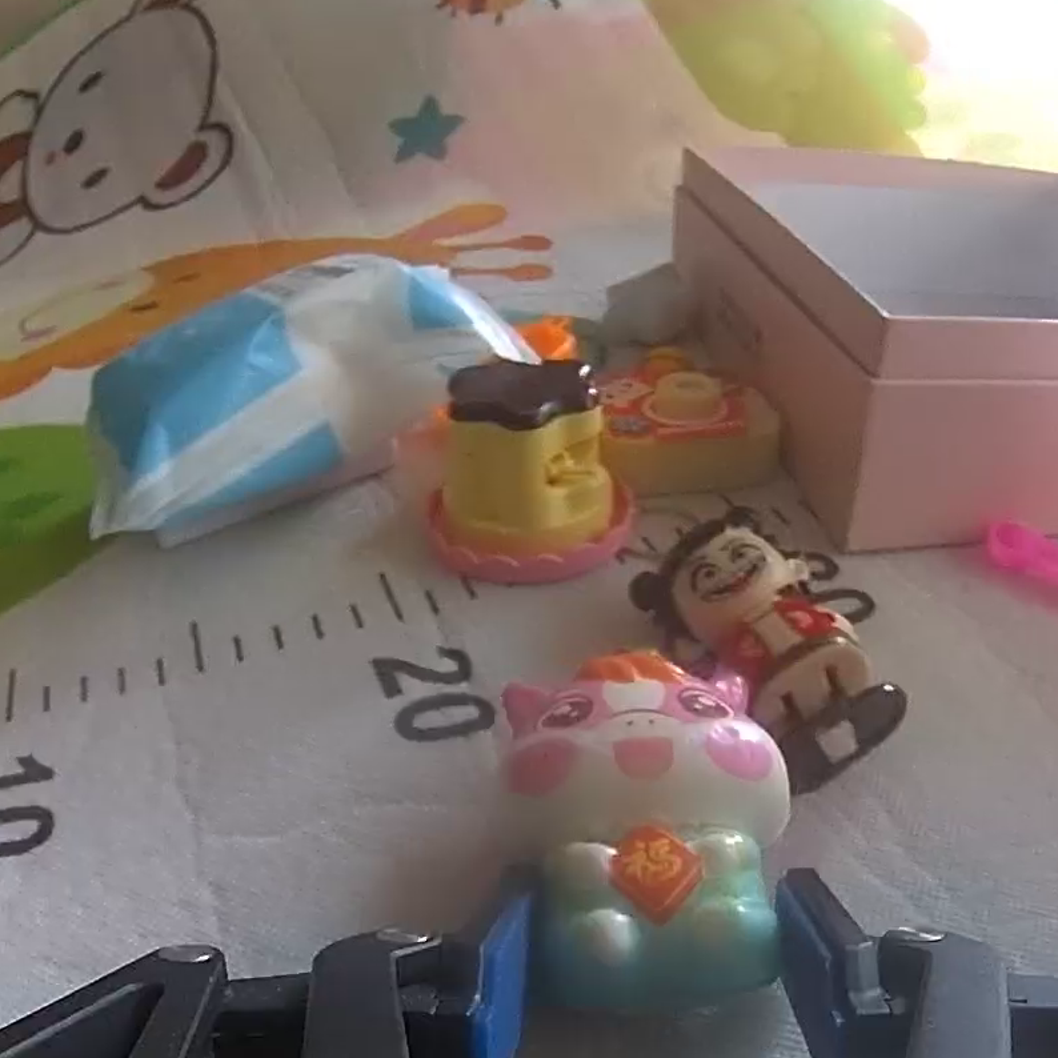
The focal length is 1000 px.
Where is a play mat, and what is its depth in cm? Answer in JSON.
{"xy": [116, 756], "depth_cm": 19.5}
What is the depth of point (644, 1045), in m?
0.155
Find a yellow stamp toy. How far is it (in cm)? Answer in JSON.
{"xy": [528, 476], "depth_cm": 23.5}
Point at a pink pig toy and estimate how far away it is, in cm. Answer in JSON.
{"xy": [649, 822], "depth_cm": 13.6}
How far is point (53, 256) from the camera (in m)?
0.525
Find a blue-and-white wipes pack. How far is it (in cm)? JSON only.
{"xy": [263, 396], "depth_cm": 22.8}
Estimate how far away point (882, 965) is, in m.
0.103
